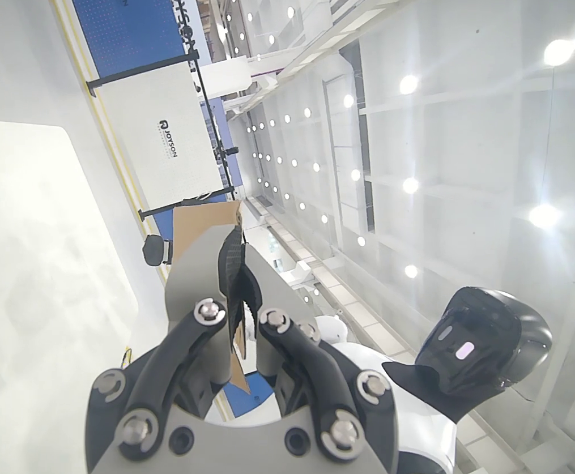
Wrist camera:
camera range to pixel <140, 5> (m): 2.42
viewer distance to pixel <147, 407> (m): 0.06
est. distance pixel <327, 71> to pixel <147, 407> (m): 7.57
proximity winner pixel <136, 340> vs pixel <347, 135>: pixel <136, 340>
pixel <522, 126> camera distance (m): 3.64
